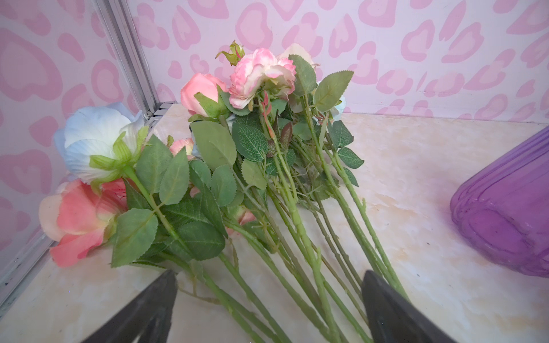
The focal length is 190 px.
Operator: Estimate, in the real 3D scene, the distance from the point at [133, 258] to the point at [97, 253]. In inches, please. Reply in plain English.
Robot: A straight line from the point at [133, 258] to the point at [97, 253] would be 3.3 in long.
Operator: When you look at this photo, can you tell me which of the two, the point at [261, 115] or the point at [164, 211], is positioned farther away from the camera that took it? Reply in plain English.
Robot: Between the point at [261, 115] and the point at [164, 211], the object deeper in the scene is the point at [261, 115].
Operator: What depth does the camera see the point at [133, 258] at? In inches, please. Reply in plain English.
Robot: The point at [133, 258] appears at a camera distance of 5.9 in.
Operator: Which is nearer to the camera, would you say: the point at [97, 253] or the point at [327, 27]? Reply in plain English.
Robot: Out of the point at [97, 253] and the point at [327, 27], closest to the camera is the point at [97, 253].
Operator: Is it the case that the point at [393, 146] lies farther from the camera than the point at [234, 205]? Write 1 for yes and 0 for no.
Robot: 1
